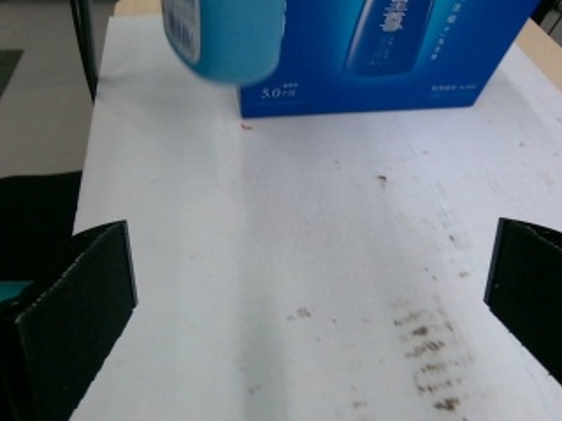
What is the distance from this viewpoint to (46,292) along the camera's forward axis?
6.4 centimetres

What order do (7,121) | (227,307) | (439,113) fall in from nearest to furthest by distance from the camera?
1. (227,307)
2. (439,113)
3. (7,121)

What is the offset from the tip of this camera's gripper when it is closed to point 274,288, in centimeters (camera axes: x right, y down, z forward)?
(-0.9, 4.7, 15.7)

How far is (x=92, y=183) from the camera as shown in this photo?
31.2 centimetres

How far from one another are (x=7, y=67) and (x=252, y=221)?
148.8 cm

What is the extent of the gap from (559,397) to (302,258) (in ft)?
0.593

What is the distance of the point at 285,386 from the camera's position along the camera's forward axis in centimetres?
23.3

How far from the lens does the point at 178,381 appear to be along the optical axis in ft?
0.754

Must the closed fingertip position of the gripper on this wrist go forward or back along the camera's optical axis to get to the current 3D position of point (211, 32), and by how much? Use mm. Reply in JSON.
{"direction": "forward", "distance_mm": 49}

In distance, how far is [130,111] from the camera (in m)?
0.365

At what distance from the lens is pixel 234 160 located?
336 mm

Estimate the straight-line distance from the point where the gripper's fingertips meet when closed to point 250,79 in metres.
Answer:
0.100

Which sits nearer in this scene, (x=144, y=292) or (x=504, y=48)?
(x=144, y=292)

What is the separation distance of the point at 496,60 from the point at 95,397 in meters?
0.419

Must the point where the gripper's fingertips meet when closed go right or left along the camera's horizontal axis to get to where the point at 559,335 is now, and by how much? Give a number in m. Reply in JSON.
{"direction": "right", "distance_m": 0.050}

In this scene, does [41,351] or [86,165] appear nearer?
[41,351]

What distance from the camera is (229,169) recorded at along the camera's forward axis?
0.331m

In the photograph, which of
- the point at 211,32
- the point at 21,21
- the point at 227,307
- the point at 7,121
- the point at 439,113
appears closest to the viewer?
the point at 211,32

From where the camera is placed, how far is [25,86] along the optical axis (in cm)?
125.7

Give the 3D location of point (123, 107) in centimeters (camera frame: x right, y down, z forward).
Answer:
(-15.5, -10.1, 36.8)

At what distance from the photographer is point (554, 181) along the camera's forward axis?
347mm

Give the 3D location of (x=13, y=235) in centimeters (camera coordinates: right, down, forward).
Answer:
(-25.6, 2.4, 35.2)

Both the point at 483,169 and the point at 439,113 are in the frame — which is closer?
the point at 483,169

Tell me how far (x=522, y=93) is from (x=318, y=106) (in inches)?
9.16

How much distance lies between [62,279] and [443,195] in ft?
1.038

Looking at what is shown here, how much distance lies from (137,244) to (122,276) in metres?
0.204

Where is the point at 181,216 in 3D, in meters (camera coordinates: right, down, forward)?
(-0.079, 0.005, 0.299)
